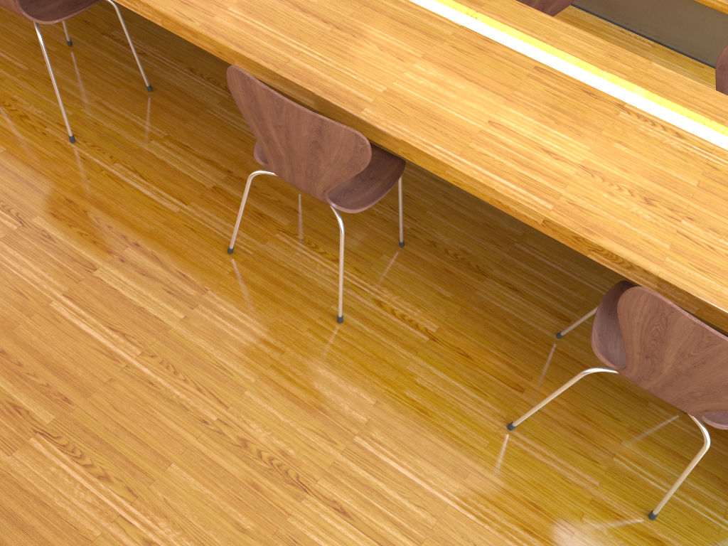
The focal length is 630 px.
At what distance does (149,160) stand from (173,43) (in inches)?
26.2

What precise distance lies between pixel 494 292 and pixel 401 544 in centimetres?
82

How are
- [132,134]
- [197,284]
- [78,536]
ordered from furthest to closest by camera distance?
[132,134] > [197,284] > [78,536]

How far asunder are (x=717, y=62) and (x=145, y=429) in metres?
2.39

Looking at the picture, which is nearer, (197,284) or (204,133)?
(197,284)

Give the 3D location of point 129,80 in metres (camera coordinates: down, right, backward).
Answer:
(-0.72, -0.87, -2.35)

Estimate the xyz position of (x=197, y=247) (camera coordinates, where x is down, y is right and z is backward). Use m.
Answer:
(-0.08, -0.51, -1.94)

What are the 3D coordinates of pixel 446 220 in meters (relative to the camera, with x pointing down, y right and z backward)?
(-0.18, 0.28, -2.14)

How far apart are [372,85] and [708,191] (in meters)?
0.84

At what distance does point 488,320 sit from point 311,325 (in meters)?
0.54

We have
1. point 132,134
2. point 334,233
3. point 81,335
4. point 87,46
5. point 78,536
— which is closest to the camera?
point 78,536

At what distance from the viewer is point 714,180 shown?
4.95 feet

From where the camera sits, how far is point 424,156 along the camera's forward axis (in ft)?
4.74

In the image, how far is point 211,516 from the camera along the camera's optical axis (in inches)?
58.5

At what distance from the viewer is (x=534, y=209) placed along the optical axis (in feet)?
4.50

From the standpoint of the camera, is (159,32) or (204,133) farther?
(159,32)

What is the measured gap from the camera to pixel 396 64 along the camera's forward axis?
63.6 inches

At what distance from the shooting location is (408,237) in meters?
2.08

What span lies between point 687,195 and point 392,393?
887 mm

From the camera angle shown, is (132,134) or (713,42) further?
(713,42)

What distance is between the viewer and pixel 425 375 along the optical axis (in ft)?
5.84

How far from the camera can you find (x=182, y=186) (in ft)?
6.81

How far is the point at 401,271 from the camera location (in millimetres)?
1989
